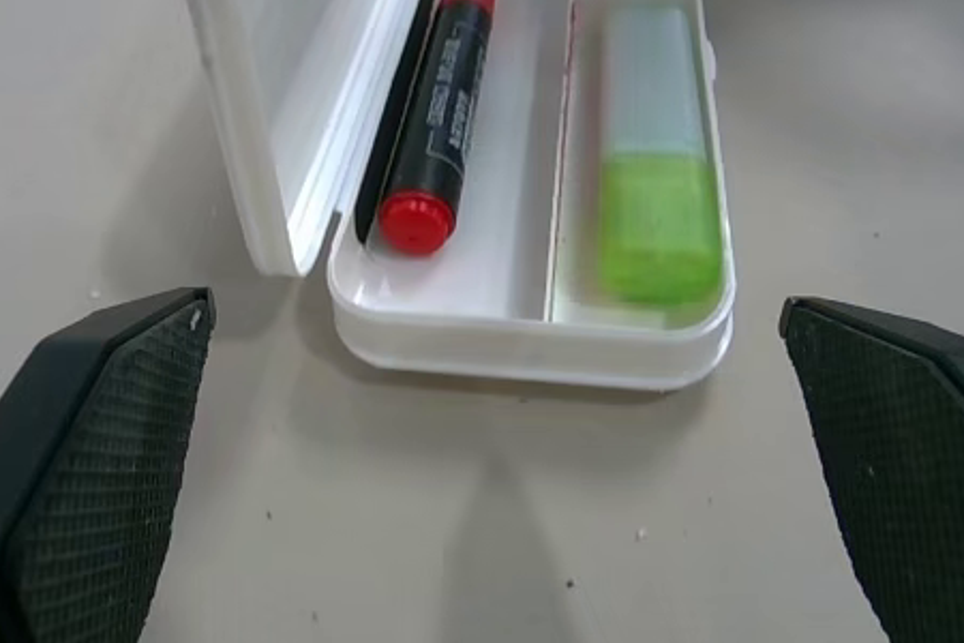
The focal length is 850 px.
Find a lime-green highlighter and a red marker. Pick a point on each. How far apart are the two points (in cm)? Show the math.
Lime-green highlighter: pixel (660, 191), depth: about 20.1 cm
Red marker: pixel (416, 217), depth: about 20.2 cm
Offset across the image: about 5.8 cm
Depth offset = 20.2 - 20.1 = 0.1 cm
Distance = sqrt(offset across the image^2 + depth offset^2) = sqrt(5.8^2 + 0.1^2) = 5.8 cm
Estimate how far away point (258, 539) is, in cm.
16.5
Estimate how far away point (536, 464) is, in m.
0.171
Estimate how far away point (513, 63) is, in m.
0.258
